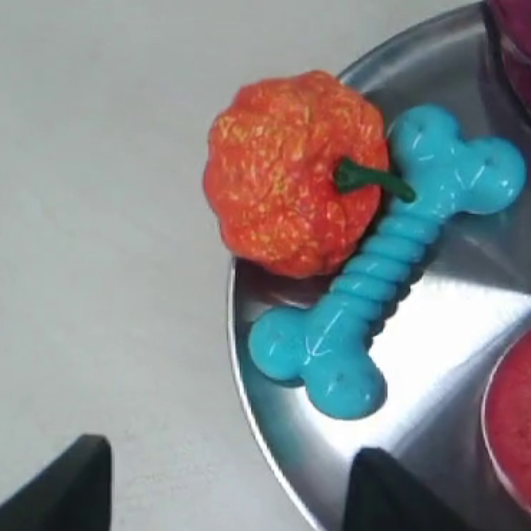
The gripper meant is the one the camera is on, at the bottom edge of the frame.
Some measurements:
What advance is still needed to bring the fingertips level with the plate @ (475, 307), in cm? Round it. 17
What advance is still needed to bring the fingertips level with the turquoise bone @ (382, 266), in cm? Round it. 16
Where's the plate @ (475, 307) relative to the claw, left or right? right
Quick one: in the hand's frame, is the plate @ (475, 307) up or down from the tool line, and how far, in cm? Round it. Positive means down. 2
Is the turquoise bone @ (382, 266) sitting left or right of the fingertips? right
